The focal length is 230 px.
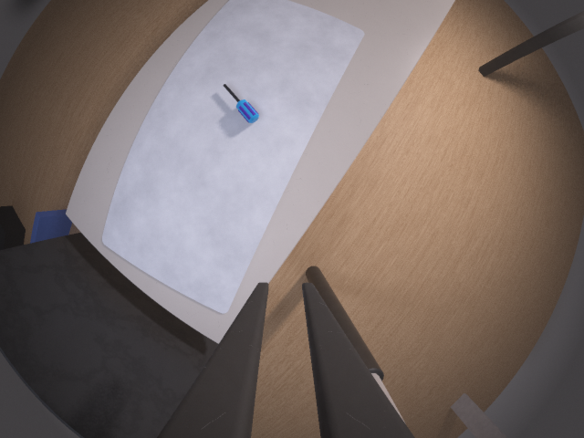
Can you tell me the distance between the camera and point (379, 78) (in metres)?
0.39

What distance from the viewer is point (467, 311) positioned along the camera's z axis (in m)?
1.43

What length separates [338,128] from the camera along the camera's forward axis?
1.310 feet

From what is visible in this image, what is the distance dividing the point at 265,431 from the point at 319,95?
7.772 feet

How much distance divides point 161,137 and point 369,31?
0.51 m

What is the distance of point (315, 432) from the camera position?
1.45 meters

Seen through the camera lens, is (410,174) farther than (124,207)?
Yes

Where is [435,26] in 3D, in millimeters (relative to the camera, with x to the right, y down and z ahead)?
(401, -538, 387)

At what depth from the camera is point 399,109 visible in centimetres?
124.6

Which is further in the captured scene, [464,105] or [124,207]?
[464,105]

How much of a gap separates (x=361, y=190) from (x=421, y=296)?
869 millimetres

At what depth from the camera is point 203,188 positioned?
390mm

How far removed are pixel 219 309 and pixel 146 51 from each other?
1.77 m

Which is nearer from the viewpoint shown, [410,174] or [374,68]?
[374,68]

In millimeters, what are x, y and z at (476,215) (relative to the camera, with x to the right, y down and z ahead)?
(1405, -24, 1353)

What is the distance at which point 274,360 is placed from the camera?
4.396 ft

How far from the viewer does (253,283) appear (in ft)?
1.36
